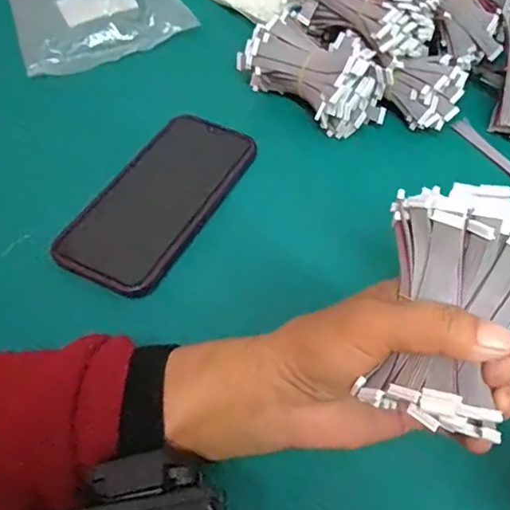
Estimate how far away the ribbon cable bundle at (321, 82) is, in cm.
43.8
